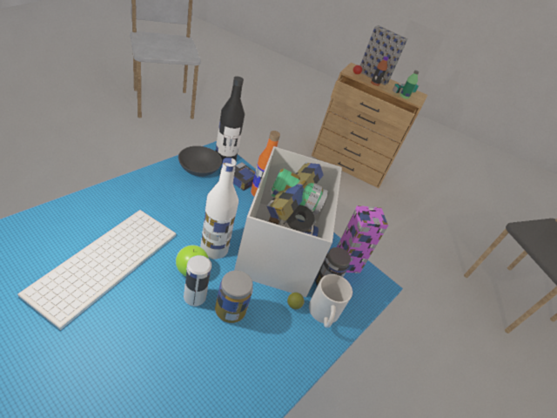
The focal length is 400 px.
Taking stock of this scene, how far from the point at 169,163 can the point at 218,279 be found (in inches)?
18.92

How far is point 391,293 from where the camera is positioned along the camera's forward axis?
1.12 metres

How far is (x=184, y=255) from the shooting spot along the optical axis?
0.96 metres

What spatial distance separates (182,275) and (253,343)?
0.25 meters

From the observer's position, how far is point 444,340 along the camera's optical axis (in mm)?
2095

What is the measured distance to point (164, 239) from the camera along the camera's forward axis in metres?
1.06

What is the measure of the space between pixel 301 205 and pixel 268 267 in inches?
7.17

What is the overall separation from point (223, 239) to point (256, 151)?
1.97 meters

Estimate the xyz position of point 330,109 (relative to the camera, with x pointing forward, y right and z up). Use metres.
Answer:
(2.742, 0.357, 0.688)

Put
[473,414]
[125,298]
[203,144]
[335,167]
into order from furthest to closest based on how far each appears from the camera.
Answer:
[203,144]
[473,414]
[335,167]
[125,298]

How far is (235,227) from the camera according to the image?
3.818 ft

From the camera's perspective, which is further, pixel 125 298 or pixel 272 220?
pixel 272 220

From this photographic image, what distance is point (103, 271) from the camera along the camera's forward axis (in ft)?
3.10

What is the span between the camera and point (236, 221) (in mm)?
1182

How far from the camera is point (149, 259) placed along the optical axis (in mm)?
1017

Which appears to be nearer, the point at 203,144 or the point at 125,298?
the point at 125,298

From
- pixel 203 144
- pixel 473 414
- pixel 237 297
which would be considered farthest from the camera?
pixel 203 144

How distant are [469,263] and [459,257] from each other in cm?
6.7

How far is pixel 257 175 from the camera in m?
1.23

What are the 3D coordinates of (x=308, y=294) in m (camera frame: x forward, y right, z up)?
(1.051, 0.079, -0.227)

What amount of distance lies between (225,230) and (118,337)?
1.109ft

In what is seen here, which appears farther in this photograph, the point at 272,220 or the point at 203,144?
the point at 203,144

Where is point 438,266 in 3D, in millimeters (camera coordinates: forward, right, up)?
(2486, 999, -357)
